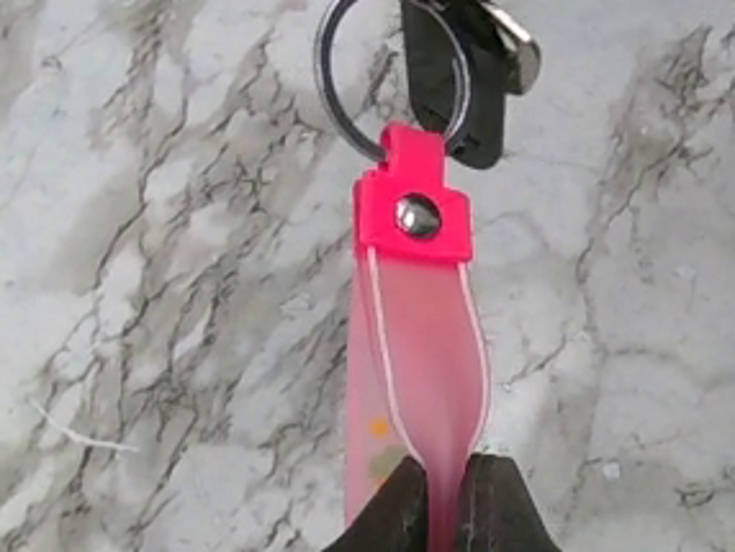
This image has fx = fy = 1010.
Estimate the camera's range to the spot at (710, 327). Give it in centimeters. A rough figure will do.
35 centimeters
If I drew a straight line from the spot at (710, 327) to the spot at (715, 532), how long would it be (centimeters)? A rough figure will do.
8 centimeters
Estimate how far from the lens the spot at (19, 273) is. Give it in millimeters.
372 millimeters
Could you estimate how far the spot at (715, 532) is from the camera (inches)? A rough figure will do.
12 inches
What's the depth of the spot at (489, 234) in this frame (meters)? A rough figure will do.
0.37 meters
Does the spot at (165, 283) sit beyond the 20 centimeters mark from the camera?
Yes
